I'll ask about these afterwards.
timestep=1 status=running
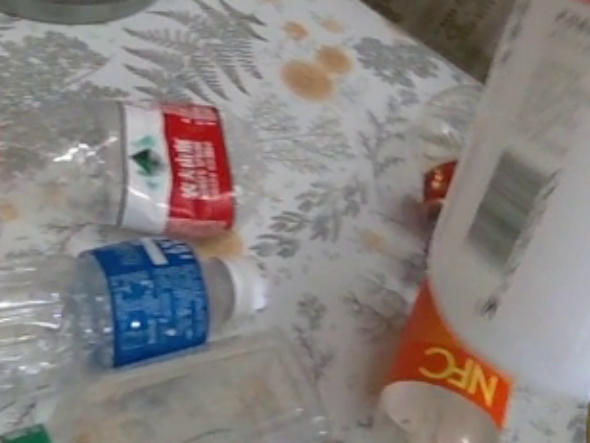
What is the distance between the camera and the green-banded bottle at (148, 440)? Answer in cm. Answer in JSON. {"estimate_cm": 30.1}
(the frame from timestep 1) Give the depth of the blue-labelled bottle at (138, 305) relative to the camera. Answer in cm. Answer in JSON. {"estimate_cm": 32.6}
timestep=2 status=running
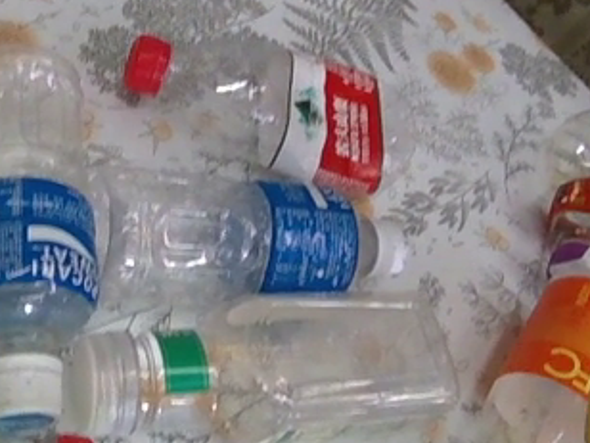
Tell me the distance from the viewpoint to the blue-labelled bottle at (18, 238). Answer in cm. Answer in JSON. {"estimate_cm": 27.2}
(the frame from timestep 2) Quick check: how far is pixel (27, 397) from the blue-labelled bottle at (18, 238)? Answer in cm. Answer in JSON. {"estimate_cm": 5.7}
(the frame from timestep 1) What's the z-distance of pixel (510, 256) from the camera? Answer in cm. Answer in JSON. {"estimate_cm": 18.0}
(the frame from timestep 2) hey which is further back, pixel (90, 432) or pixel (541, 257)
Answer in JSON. {"estimate": "pixel (541, 257)"}
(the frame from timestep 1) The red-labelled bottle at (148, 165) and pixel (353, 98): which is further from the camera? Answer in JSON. {"estimate": "pixel (353, 98)"}
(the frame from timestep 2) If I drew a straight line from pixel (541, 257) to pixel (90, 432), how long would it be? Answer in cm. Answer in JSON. {"estimate_cm": 33.0}
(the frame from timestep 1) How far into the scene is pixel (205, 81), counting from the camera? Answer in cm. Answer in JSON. {"estimate_cm": 51.7}
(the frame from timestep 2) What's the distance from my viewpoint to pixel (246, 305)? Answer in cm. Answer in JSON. {"estimate_cm": 33.4}
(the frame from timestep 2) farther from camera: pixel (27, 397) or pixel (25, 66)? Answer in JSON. {"estimate": "pixel (25, 66)"}
